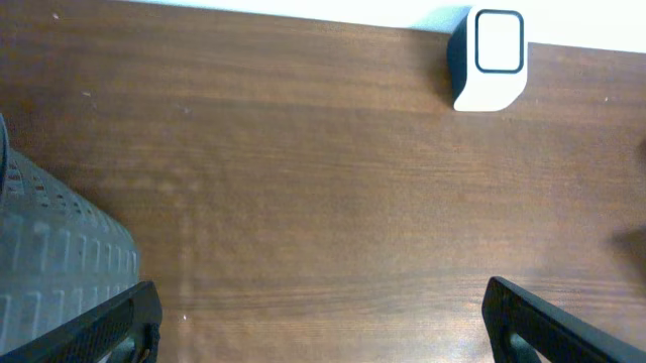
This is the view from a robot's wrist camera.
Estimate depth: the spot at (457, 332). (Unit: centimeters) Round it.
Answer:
40 centimeters.
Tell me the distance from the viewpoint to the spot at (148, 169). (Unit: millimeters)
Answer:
406 millimeters.
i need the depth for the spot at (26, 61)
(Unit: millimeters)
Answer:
423 millimeters.
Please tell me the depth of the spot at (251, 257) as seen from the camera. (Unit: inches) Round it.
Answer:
16 inches.
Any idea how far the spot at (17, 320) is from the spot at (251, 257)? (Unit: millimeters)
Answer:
246 millimeters.
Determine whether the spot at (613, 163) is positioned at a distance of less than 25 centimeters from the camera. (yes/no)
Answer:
No.
